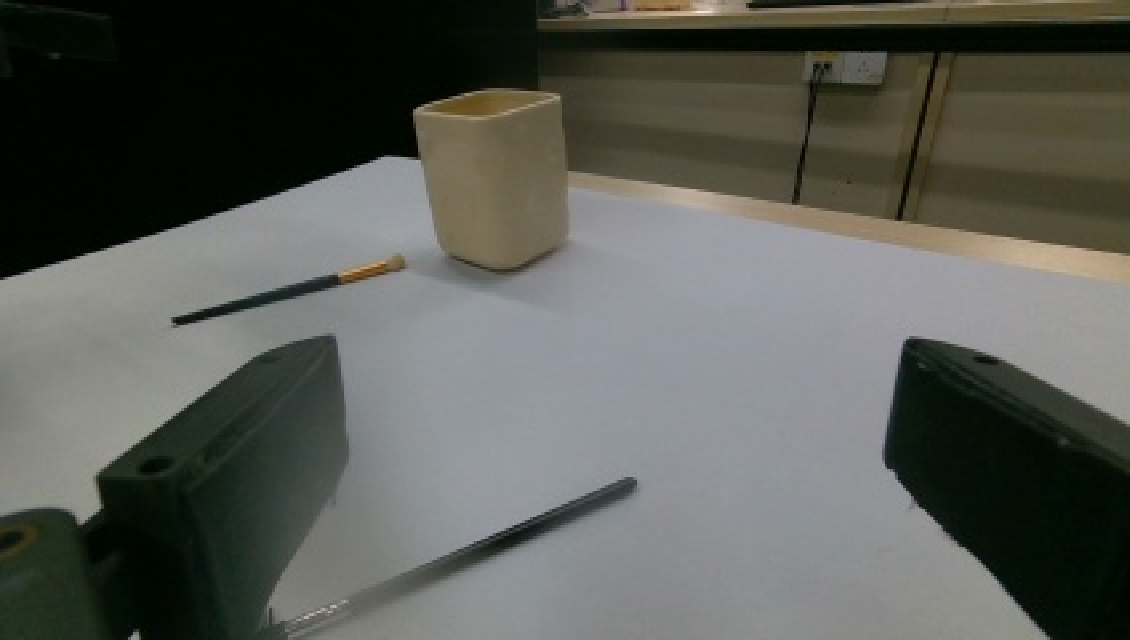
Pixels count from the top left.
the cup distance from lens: 35.6 centimetres
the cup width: 9.9 centimetres
